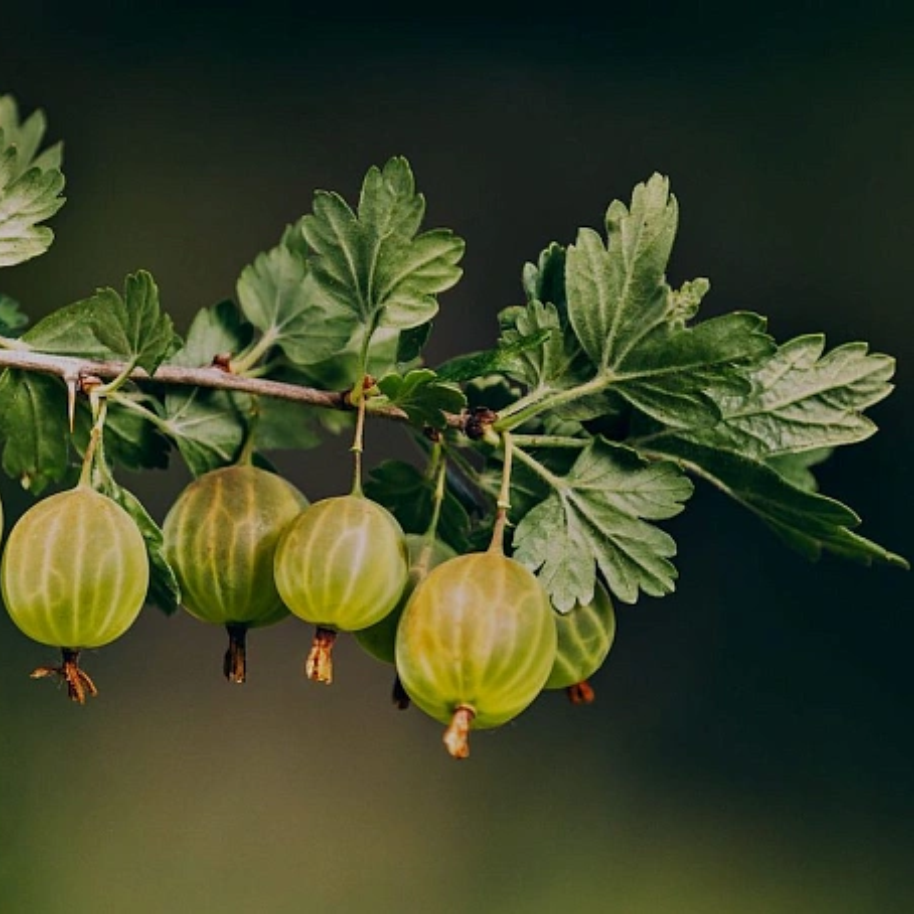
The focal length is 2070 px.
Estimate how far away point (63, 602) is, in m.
0.24
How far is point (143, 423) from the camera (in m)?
0.27
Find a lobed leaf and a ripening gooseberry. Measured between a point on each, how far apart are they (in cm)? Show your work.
Lobed leaf: pixel (647, 321), depth ~ 24.9 cm
Ripening gooseberry: pixel (75, 578), depth ~ 24.0 cm
Difference in the image plane ~ 7.5 cm
Depth difference = 24.9 - 24.0 = 0.9 cm
Straight-line distance = sqrt(difference in the image plane**2 + depth difference**2) = sqrt(7.5**2 + 0.9**2) = 7.6 cm
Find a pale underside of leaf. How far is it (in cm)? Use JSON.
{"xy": [804, 401], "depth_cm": 25.8}
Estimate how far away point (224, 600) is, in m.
0.26
